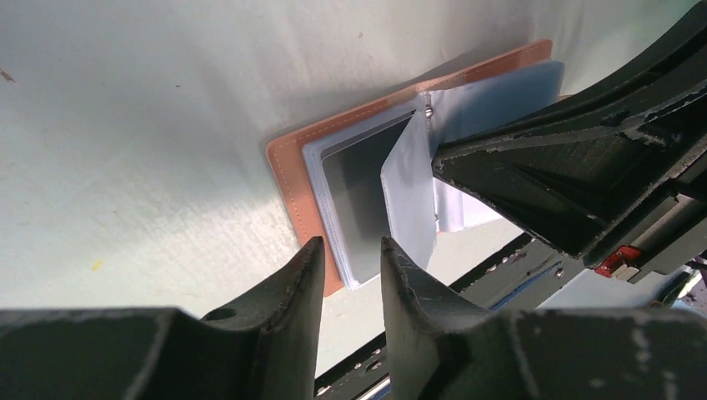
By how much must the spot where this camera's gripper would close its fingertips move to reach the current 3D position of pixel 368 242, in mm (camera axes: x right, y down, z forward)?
(8, 4, 45)

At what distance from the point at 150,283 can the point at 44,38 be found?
9.7cm

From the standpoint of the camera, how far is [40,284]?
132 millimetres

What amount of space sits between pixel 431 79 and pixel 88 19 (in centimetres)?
13.4

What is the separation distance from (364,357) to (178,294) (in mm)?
158

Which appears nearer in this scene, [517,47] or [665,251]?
[665,251]

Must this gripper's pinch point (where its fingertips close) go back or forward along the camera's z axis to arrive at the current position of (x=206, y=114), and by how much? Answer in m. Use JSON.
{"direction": "back", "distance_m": 0.018}

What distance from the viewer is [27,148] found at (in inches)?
4.35

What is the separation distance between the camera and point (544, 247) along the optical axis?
323 millimetres

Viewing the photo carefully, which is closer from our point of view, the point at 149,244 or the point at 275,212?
the point at 149,244

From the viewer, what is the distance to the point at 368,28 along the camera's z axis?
0.145 meters

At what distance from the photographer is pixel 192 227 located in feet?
0.493

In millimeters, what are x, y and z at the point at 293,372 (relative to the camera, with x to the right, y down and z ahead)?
(-13, 35, 73)

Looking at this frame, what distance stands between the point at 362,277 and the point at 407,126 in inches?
3.68

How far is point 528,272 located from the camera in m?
0.334

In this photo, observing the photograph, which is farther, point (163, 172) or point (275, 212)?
point (275, 212)

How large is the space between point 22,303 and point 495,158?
0.663 feet

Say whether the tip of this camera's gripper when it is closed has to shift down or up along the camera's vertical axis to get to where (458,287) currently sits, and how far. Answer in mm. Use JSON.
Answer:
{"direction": "down", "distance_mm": 52}

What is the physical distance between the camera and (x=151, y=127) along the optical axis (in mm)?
124

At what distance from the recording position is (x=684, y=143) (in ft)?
0.404

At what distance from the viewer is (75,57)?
10.5 cm

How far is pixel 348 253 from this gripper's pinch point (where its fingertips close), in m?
0.046

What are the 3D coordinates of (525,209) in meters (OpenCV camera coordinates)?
(0.084, 0.004, 0.176)

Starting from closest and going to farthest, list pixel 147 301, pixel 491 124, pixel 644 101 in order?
pixel 644 101 → pixel 147 301 → pixel 491 124

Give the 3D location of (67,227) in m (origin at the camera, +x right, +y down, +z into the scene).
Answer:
(-0.103, 0.009, 0.127)

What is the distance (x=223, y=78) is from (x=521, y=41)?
0.155 meters

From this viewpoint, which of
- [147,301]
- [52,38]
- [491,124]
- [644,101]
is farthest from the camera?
[491,124]
